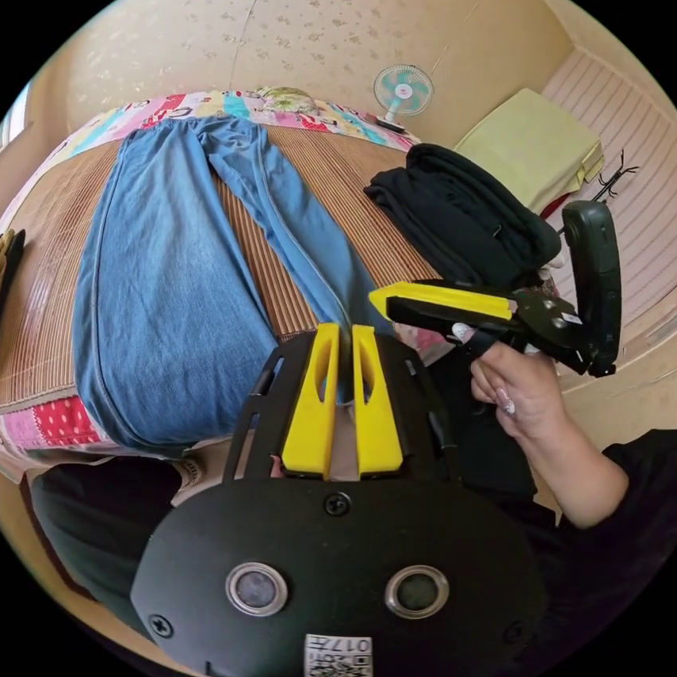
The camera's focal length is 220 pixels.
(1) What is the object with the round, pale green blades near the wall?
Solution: A small electric fan
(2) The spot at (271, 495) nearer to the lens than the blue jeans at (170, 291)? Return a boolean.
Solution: true
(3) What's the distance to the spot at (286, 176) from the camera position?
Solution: 36.9 cm
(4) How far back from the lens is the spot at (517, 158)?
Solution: 103.9 cm
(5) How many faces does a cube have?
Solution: A cube has six faces.
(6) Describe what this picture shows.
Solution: A person's hand holds a black and yellow gripper, with another gripper in the foreground, in front of a bed where blue jeans are laid out beside folded dark clothing, with a small fan behind.
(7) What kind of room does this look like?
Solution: A bedroom
